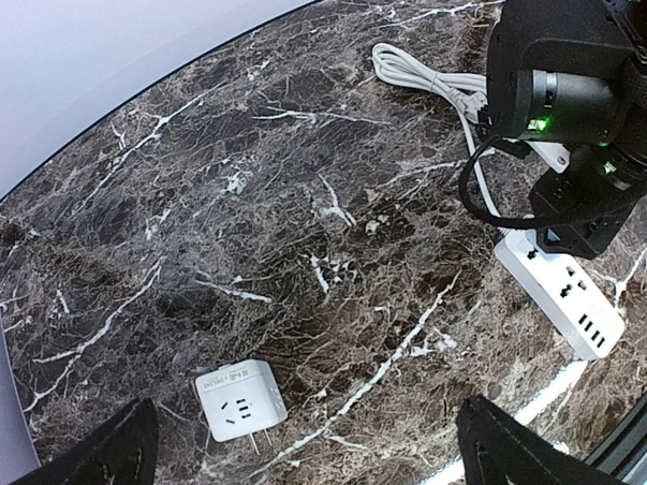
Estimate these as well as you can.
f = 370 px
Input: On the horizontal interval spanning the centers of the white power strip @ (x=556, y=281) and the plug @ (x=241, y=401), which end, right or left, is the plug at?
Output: left
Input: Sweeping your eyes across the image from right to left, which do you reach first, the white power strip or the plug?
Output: the white power strip
